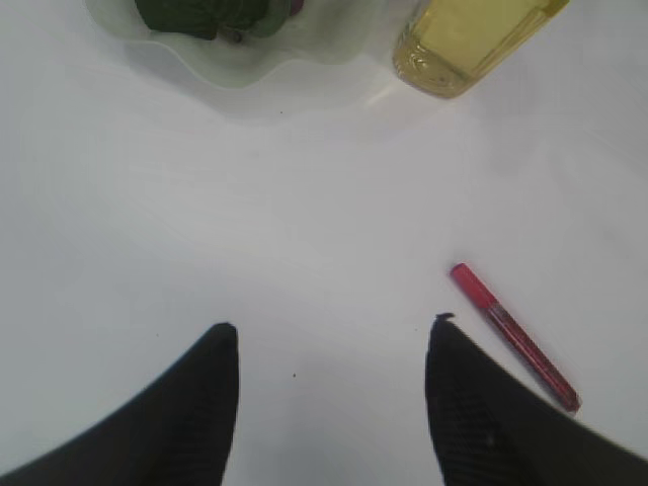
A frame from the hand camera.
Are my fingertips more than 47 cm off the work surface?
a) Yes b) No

b

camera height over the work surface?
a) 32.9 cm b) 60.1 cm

a

